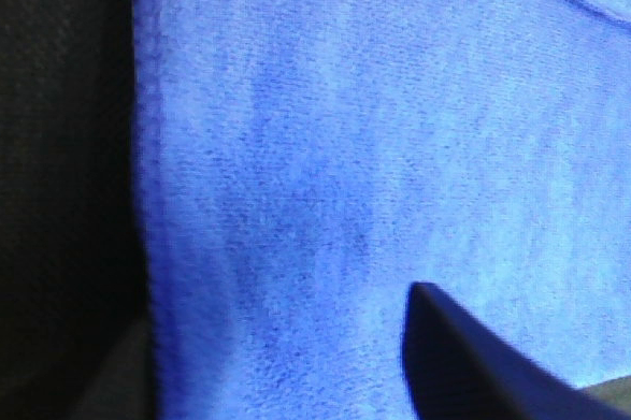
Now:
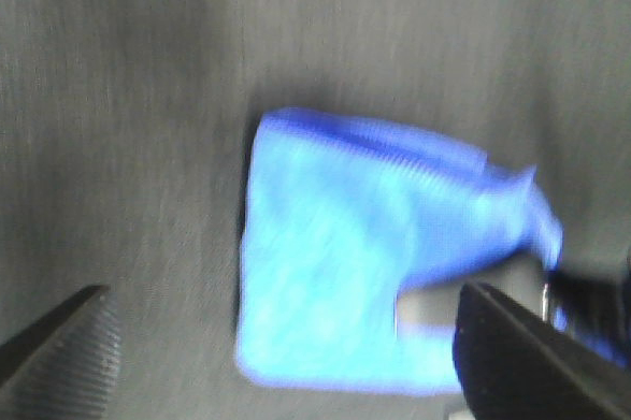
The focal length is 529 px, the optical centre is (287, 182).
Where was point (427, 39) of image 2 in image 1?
out of view
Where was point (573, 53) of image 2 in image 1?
out of view
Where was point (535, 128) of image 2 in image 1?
out of view
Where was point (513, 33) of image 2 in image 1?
out of view
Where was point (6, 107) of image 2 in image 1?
out of view
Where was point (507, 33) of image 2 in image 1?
out of view
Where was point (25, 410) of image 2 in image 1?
on the gripper
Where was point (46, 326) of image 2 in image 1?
on the gripper
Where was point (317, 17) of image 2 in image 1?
out of view
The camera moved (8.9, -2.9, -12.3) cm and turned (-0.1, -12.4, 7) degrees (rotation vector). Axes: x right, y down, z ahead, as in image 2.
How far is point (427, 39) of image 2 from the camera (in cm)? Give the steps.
Same point in image 1: out of view, so can't triangulate
Depth by eye ≈ 28.7 cm
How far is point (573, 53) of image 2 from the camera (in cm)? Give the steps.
Same point in image 1: out of view, so can't triangulate
Depth by eye ≈ 32.7 cm
